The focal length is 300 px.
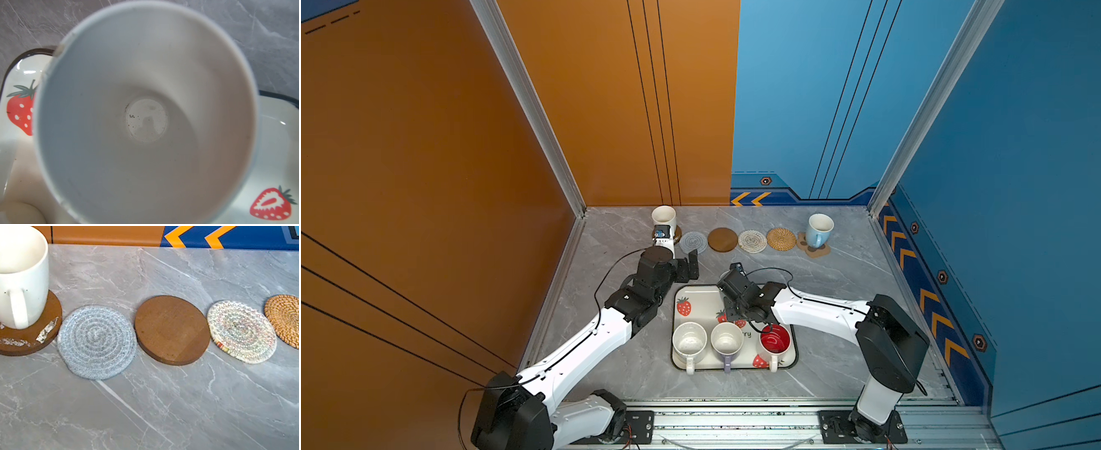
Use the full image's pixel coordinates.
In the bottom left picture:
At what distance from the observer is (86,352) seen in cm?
37.7

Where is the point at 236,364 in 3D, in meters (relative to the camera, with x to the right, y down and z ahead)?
(0.120, 0.032, 0.423)

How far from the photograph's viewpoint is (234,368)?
418 millimetres

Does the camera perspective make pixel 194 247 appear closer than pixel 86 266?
No

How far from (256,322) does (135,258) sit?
0.723 feet

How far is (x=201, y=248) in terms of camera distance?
0.596 metres

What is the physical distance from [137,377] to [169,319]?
9.6 centimetres

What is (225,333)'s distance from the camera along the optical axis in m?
0.441

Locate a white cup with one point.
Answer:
[7, 271]

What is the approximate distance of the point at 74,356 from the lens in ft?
1.214

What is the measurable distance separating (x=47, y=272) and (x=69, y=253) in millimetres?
169

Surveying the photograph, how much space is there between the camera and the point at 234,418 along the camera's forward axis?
377 mm

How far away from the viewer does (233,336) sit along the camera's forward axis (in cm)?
44.2

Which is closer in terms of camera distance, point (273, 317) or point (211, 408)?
point (211, 408)

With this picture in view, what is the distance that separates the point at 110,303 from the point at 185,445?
0.210 metres

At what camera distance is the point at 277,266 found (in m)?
0.574

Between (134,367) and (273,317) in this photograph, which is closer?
(134,367)

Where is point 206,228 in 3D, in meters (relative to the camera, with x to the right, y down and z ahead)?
(0.106, -0.198, 0.559)
